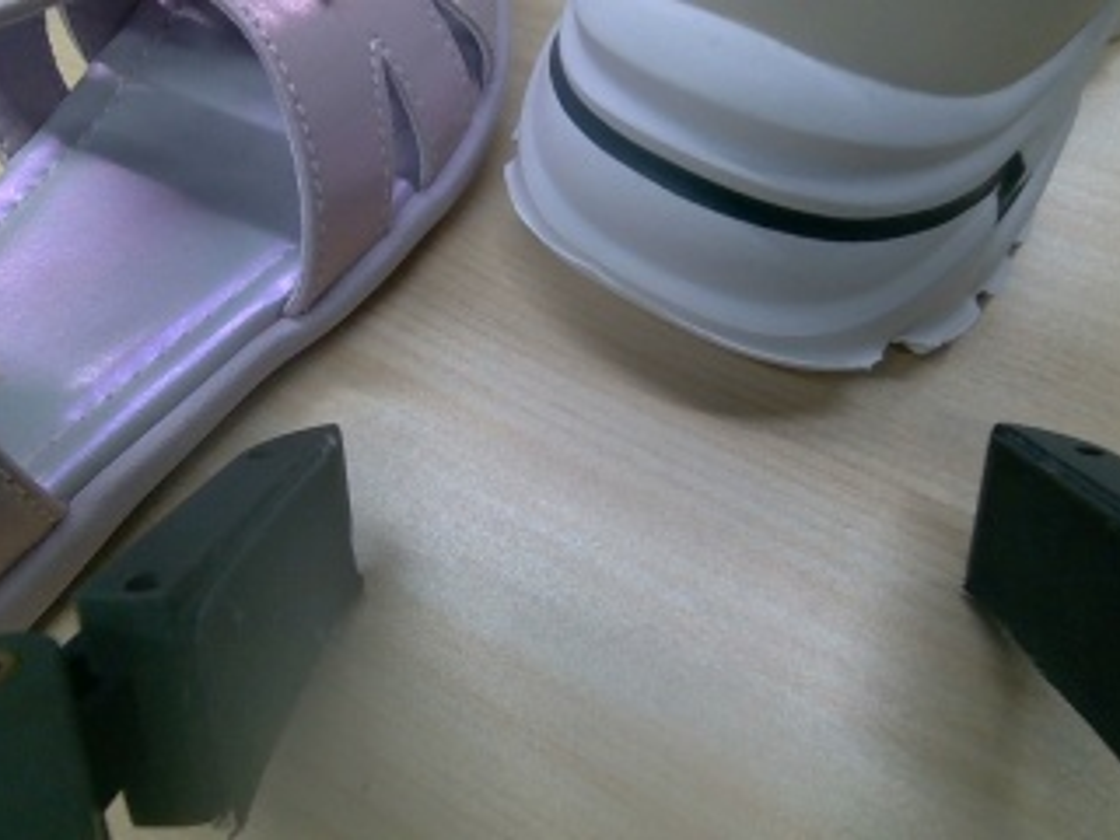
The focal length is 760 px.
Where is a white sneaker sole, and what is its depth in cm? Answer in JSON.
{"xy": [796, 159], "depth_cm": 8.6}
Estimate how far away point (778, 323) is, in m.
0.100
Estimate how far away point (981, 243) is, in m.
0.104
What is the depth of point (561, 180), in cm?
10.5
